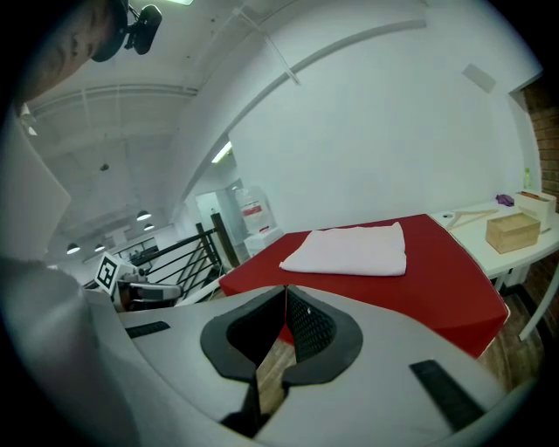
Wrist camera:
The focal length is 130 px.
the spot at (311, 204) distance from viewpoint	108.6 cm
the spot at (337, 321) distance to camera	5.7 cm
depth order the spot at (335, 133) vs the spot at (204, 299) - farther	The spot at (204, 299)
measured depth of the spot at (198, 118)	156.4 cm
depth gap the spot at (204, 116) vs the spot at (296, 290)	136.4 cm
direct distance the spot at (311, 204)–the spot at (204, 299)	225.4 cm
